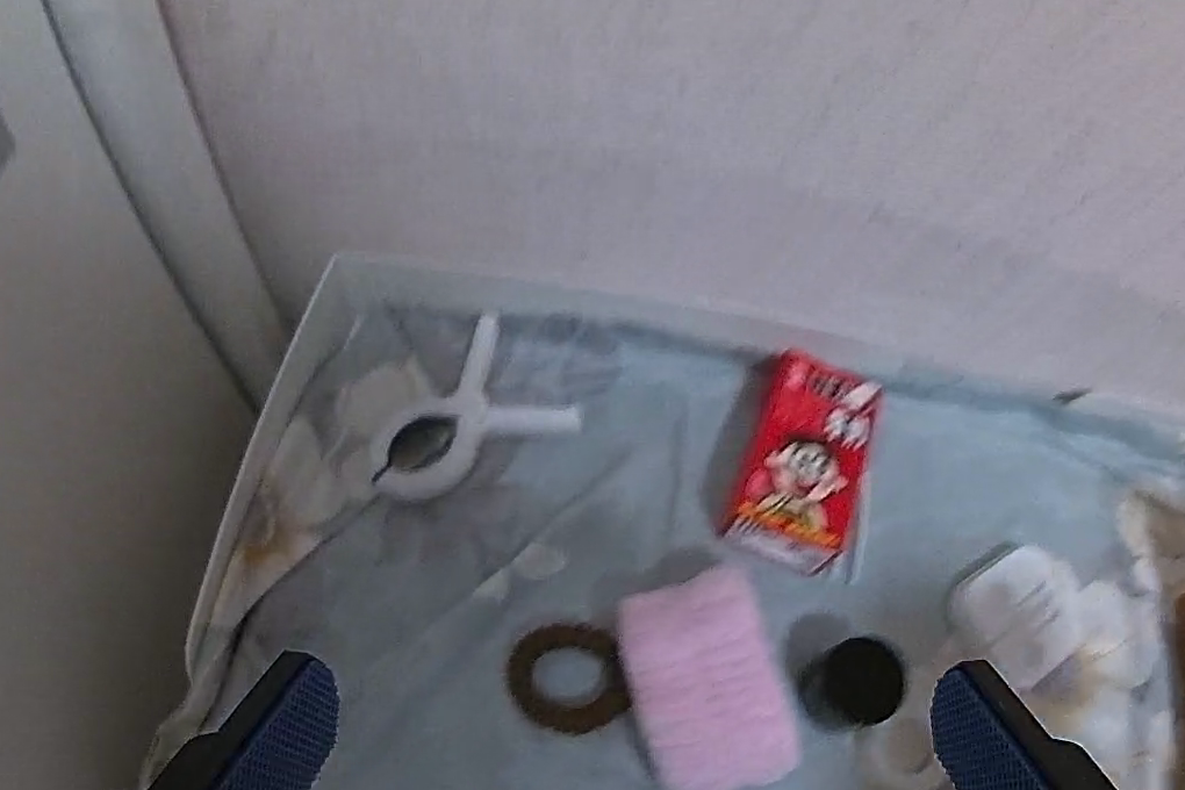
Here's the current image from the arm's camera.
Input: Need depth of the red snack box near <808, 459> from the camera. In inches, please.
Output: 11.7 in, roughly.
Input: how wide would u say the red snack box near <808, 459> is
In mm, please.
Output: Around 51 mm, I'd say.
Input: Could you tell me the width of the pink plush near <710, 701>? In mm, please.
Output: I'd estimate 51 mm.
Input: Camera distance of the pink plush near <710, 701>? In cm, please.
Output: Roughly 23.8 cm.
